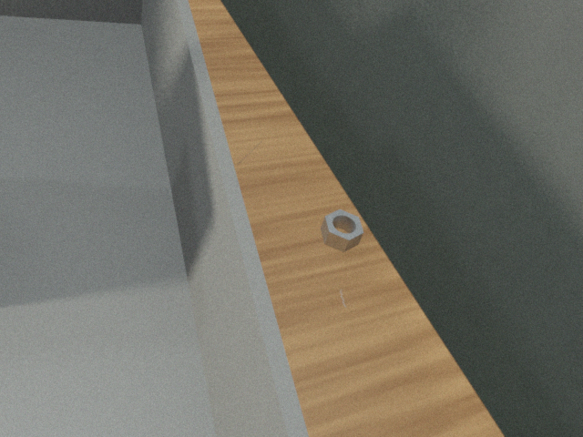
1. I need to know: is the nut at (344, 224) nearer the camera than the point at (213, 47) is? Yes or no?
yes
2. depth of the point at (349, 323)
Answer in millimeters. A rough figure will do. Say it as you would aloud.
two hundred sixty-one millimetres
3. Camera-to-point at (217, 91) range? Answer in millimeters. A rough figure will do. Say it as you would aloud.
three hundred forty-six millimetres
4. The point at (506, 8) or the point at (129, 4): which one is nearer the camera?
the point at (129, 4)
5. Does the point at (549, 400) lie beyond 1000 millimetres of the camera? Yes or no?
no
